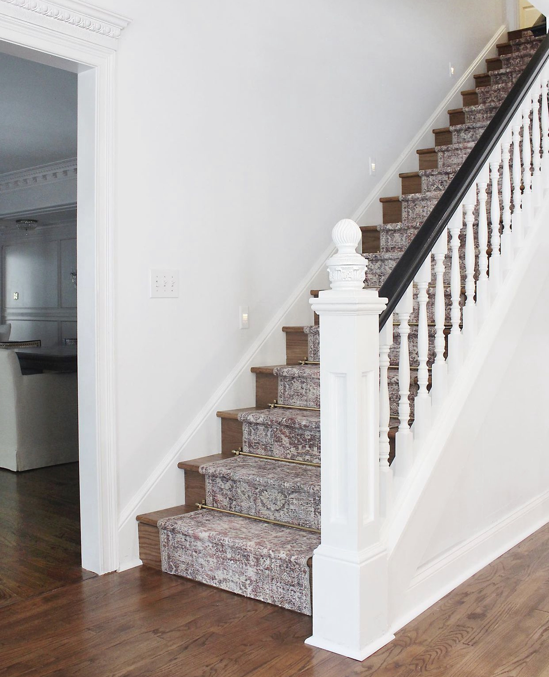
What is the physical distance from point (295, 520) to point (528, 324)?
4.61ft

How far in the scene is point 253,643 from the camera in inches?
83.2

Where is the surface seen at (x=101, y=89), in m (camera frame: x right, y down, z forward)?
(-0.67, -0.97, 2.66)

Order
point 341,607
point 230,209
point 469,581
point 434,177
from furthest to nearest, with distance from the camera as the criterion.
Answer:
point 434,177 > point 230,209 > point 469,581 > point 341,607

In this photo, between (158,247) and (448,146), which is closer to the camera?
(158,247)

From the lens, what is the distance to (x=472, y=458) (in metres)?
2.78

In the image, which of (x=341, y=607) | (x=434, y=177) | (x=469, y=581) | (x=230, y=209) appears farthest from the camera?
(x=434, y=177)

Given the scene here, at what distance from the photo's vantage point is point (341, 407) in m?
2.14

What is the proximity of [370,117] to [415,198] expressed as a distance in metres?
0.59

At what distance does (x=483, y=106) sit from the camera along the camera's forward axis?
4941mm

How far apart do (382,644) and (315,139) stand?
2645mm

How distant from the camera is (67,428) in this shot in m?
4.74

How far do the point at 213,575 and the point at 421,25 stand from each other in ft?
13.2

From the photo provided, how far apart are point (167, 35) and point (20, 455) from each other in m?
2.86

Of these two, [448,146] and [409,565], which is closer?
[409,565]

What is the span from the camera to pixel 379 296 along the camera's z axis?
2.21m

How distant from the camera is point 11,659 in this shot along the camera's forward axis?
6.65 ft

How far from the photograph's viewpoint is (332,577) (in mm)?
2139

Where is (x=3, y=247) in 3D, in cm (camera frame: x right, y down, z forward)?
(-367, -123, 930)

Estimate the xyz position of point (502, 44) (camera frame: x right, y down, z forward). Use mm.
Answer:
(1944, -2508, 5859)

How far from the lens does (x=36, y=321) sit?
8891 millimetres

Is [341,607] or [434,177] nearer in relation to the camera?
[341,607]

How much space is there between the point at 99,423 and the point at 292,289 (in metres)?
1.36
